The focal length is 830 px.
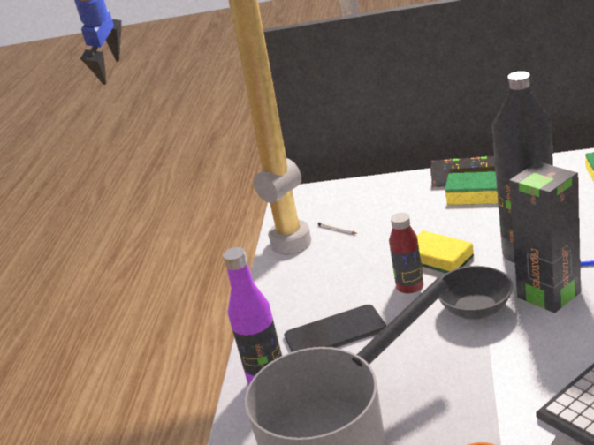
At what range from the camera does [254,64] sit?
134.7cm

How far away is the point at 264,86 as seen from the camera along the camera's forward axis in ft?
4.500

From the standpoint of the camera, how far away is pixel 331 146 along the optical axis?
5.925ft

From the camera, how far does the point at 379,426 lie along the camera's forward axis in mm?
1050

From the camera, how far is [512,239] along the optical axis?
53.17 inches

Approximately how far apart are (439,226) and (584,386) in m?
0.489

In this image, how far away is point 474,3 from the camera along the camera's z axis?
1.620 m

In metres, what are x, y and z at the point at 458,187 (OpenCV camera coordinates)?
(0.300, -0.065, 1.550)

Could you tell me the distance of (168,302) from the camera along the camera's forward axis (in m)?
2.697

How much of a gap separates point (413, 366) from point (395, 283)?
0.651ft

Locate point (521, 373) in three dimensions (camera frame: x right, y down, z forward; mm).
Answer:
(308, 208, 1146)

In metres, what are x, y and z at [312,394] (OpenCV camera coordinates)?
(0.022, 0.241, 1.161)

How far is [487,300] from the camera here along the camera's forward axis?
4.242 feet

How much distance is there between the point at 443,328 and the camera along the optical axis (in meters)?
1.262

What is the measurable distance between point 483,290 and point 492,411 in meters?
0.256

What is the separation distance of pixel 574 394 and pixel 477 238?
42.8 centimetres

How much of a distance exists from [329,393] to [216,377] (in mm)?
1212

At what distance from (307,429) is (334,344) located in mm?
175
